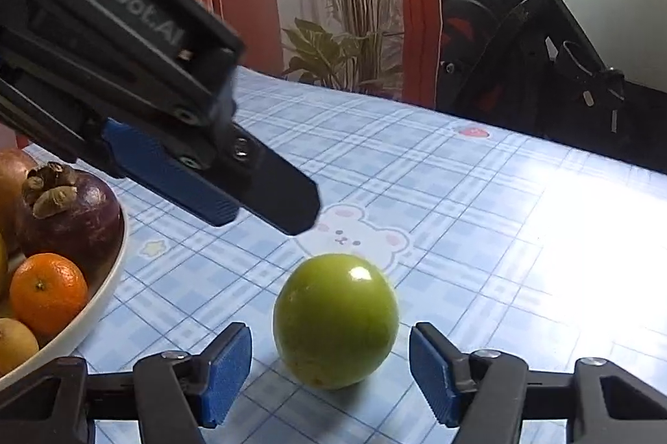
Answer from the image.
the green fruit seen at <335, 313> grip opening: 42 mm.
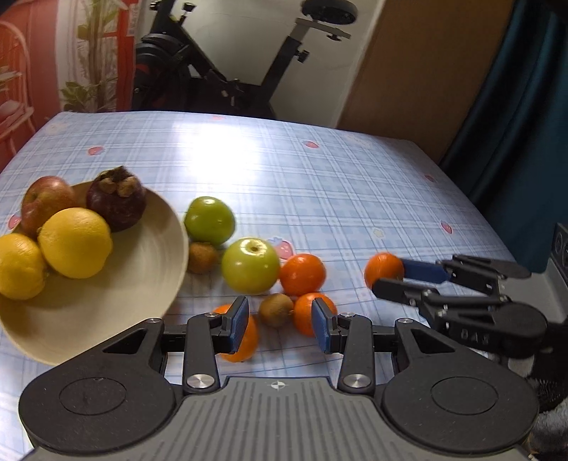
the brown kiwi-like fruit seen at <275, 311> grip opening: 25 mm.
